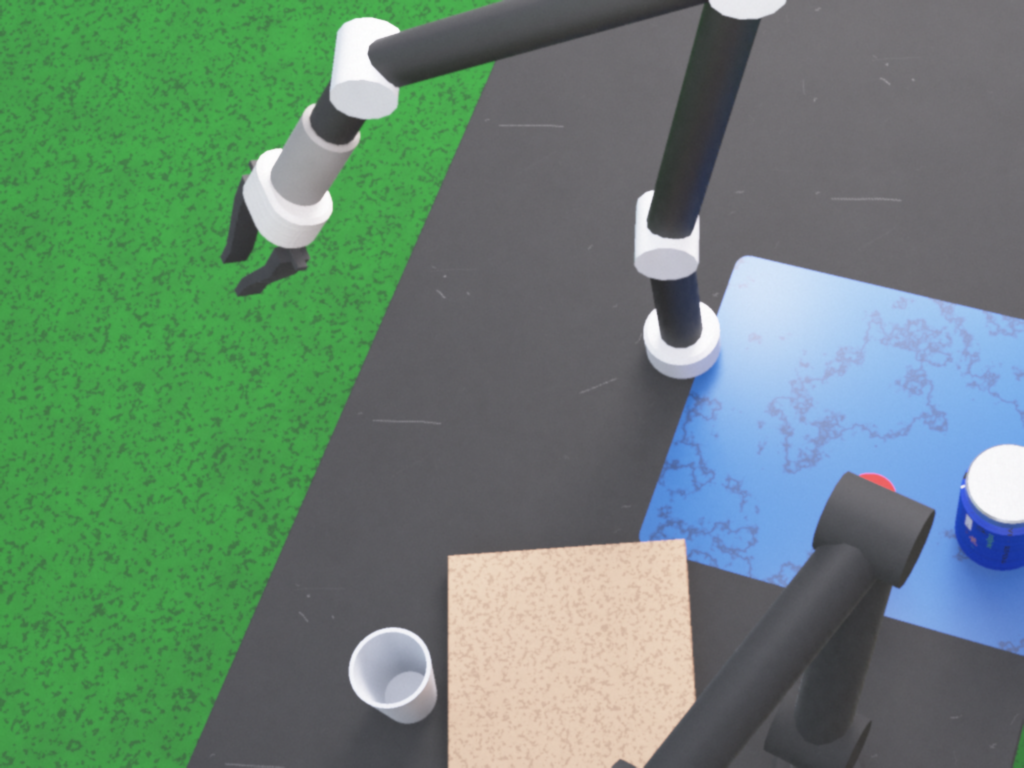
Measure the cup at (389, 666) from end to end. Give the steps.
Actual size ≈ 7.9 cm
Edge pixels: (382, 630), (401, 722)
Size in pixels = sqrt((401 - 382)^2 + (722 - 630)^2) = 94 px
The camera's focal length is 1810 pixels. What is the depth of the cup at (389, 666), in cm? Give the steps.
Distance = focal length * actual size / size in pixels = 1810 * 7.9 / 94 = 152.1 cm
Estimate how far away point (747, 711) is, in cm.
116.3
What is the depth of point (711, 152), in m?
1.35
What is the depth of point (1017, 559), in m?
1.50
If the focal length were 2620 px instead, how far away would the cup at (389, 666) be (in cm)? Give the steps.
Distance = focal length * actual size / size in pixels = 2620 * 7.9 / 94 = 220.2 cm
